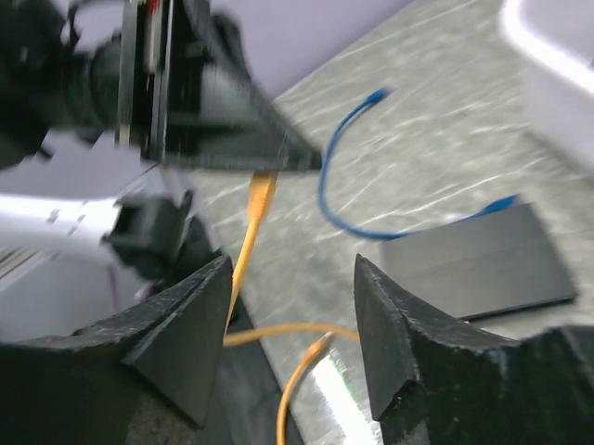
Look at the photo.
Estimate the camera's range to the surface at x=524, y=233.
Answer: 35.0cm
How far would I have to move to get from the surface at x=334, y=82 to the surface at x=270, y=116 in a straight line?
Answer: 47.6cm
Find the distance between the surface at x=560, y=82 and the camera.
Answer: 30.5cm
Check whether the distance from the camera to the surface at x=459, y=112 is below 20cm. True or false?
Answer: false
